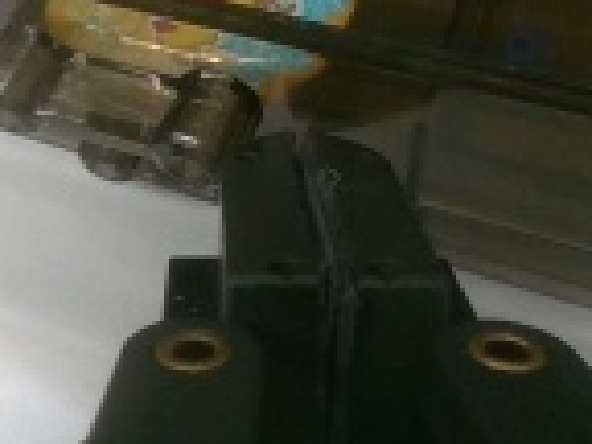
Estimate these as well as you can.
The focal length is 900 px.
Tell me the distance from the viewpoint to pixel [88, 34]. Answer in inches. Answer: 4.0
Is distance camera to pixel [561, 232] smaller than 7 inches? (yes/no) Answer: Yes
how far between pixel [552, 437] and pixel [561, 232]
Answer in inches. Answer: 1.5
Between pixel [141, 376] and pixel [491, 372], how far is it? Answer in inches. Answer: 1.1
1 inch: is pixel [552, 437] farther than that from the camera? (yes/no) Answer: Yes
